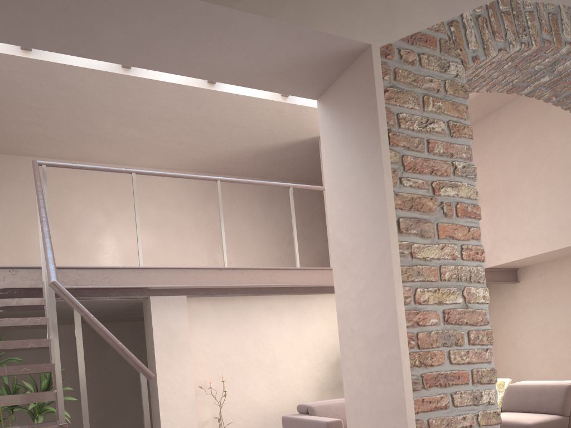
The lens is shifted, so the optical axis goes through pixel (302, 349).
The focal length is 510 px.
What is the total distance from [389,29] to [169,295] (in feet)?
14.5

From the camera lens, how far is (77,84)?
5267 millimetres

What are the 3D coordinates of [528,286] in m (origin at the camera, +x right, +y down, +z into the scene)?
(3.25, -0.90, 7.27)

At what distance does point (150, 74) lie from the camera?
5.29 meters

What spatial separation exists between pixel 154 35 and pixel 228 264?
6511mm

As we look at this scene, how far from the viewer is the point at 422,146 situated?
1.81m

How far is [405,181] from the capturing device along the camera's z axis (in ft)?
5.79

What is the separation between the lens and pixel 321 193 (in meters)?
8.93

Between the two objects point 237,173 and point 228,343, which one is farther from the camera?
point 237,173

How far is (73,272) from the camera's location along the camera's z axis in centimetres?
466

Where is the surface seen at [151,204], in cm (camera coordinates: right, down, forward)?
(-226, -215, 754)

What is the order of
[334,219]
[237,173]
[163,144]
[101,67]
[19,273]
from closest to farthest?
1. [334,219]
2. [19,273]
3. [101,67]
4. [163,144]
5. [237,173]

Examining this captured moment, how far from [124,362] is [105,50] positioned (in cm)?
661

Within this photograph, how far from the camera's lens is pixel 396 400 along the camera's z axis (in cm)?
174

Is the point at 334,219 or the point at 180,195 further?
the point at 180,195

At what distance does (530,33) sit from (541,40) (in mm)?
73

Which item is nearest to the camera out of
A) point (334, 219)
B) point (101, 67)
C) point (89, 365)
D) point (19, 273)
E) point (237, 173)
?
point (334, 219)

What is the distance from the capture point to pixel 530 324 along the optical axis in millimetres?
7293

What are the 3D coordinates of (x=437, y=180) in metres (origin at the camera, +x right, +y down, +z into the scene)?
(0.49, -0.61, 1.84)

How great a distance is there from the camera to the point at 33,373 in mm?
3289

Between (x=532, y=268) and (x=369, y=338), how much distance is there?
624 cm

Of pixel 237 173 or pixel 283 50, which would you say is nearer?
pixel 283 50

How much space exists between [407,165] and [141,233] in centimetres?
639
